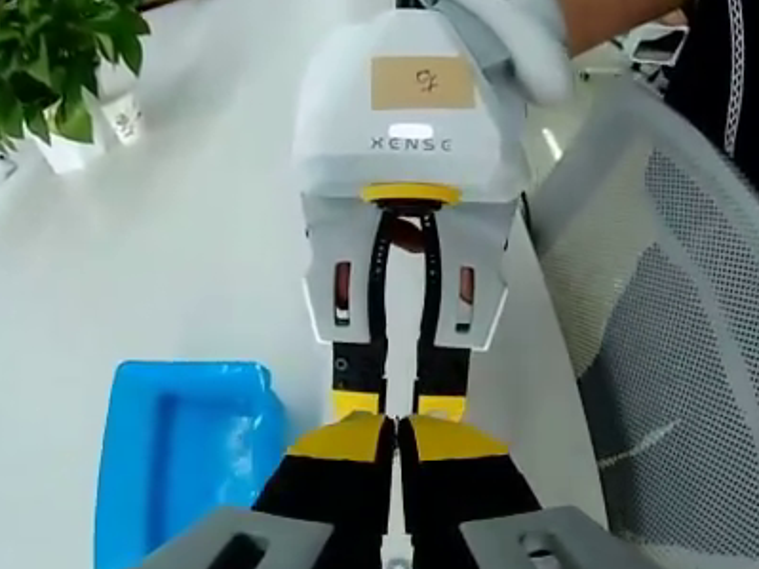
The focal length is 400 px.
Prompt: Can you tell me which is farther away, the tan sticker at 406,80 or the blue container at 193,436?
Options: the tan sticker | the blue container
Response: the blue container

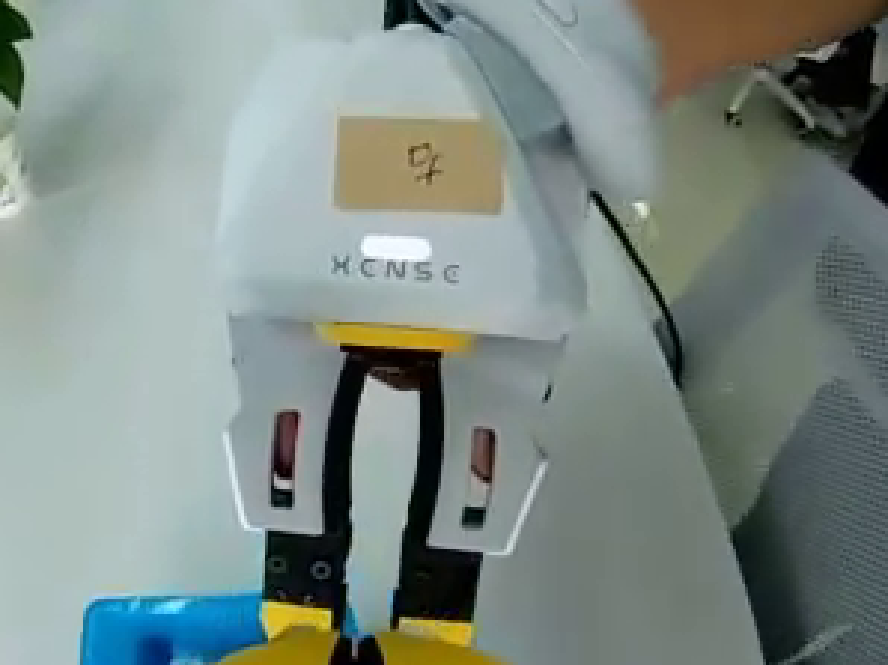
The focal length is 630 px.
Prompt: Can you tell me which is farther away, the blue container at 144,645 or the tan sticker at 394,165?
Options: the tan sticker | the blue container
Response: the blue container

